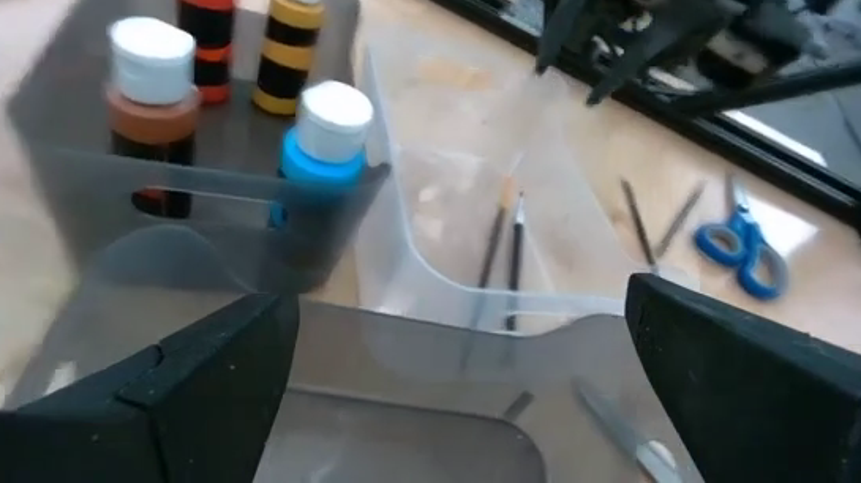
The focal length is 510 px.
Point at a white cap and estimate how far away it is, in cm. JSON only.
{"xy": [150, 46], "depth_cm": 19.9}
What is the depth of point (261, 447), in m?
0.089
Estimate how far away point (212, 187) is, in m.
0.197
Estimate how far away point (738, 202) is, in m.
0.490
